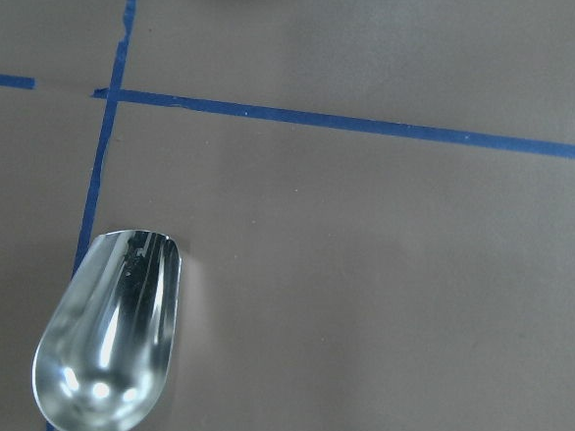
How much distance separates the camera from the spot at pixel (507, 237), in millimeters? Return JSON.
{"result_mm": 335}
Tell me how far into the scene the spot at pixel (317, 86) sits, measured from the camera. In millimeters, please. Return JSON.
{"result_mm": 358}
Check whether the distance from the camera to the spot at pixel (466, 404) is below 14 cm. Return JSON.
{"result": false}
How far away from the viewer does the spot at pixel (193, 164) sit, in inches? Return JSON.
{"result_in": 14.3}
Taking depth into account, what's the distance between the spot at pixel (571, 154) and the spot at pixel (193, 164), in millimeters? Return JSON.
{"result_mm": 286}
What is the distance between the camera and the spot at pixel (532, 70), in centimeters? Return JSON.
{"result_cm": 34.3}
